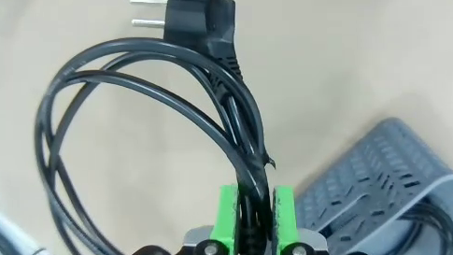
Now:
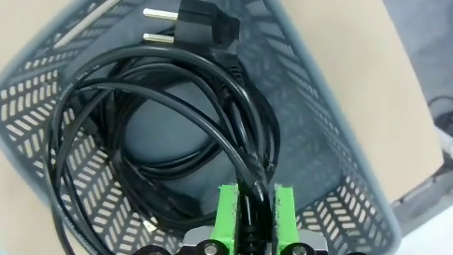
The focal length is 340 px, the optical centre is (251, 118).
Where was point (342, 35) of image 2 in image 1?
out of view
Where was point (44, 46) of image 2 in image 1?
out of view
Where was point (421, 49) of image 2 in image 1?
out of view
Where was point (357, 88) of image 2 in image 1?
out of view
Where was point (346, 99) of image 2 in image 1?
out of view
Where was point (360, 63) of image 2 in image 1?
out of view
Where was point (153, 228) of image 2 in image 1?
out of view
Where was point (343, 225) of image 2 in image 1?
out of view
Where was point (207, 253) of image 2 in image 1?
on the gripper
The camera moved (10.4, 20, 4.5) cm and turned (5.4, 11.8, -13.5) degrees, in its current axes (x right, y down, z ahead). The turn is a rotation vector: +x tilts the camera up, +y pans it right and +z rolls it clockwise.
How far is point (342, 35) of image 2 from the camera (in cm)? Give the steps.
Match in image 1: out of view, so can't triangulate
Depth by eye ≈ 32.7 cm
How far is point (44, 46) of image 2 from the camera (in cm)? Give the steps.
Match in image 1: out of view, so can't triangulate
Depth by eye ≈ 20.1 cm
